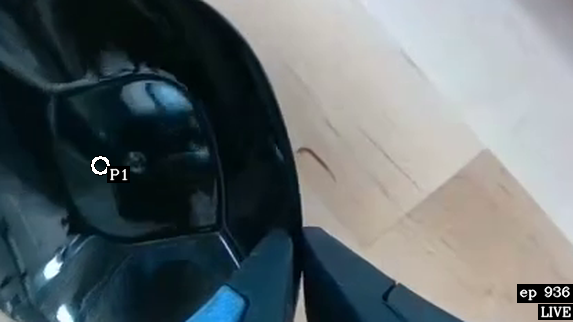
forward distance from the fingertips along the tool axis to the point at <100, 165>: 2 centimetres
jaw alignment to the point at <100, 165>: left 6 centimetres / up 1 centimetre
